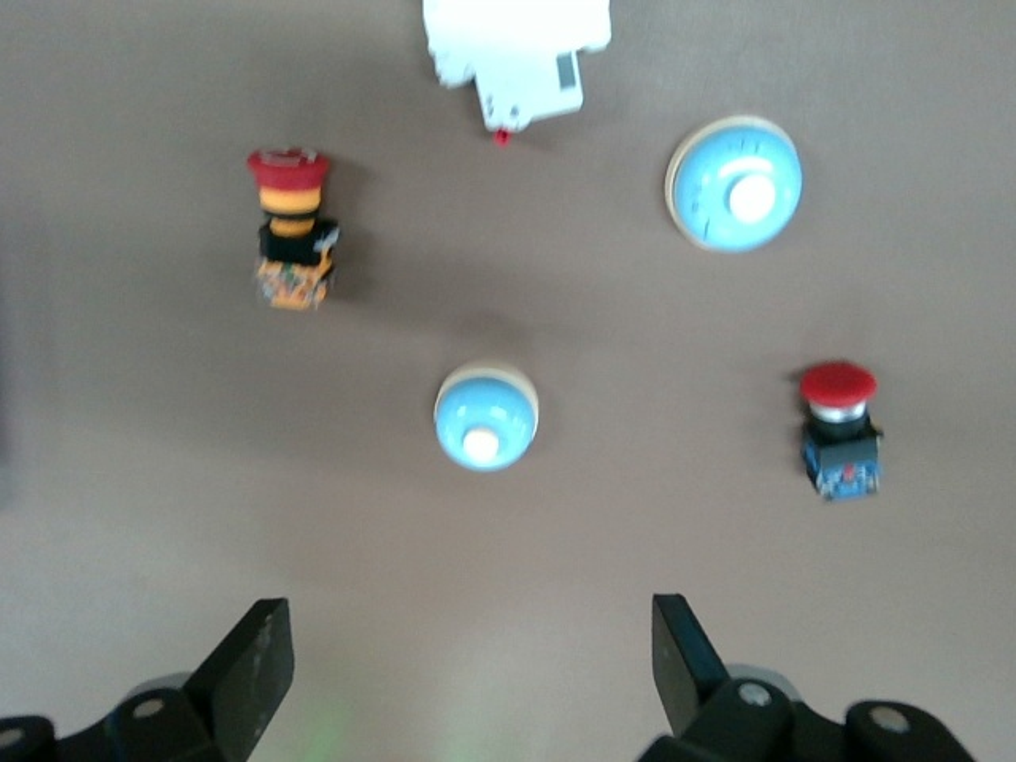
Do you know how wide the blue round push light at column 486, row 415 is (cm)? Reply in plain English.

Somewhere near 5.9 centimetres.

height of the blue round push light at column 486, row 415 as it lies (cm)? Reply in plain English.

I'd say 3.7 centimetres.

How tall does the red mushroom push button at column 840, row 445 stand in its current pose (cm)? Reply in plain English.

It stands 3.2 centimetres high.

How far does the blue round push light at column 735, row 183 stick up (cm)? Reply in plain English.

Its top is 2.9 centimetres up.

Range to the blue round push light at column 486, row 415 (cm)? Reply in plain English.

Around 35.0 centimetres.

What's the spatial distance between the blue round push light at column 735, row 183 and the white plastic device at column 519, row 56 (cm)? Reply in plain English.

Roughly 11.4 centimetres.

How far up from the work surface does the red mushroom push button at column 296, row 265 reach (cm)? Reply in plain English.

Its top is 2.9 centimetres up.

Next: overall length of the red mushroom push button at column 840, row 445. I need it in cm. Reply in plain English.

It comes to about 8.2 centimetres.

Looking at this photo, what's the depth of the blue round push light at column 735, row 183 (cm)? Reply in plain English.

It's 28.5 centimetres away.

